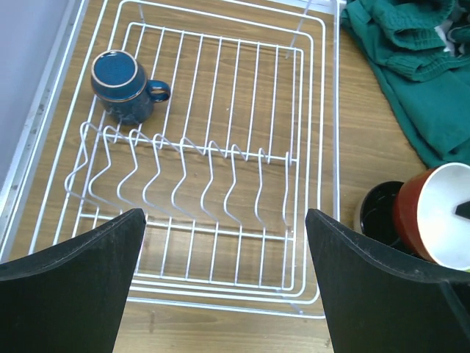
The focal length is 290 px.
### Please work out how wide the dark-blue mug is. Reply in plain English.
In reality, the dark-blue mug is 0.093 metres wide.

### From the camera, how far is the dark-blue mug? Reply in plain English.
The distance between the lens and the dark-blue mug is 0.332 metres.

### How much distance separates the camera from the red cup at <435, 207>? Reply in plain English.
From the lens, the red cup at <435, 207> is about 0.353 metres away.

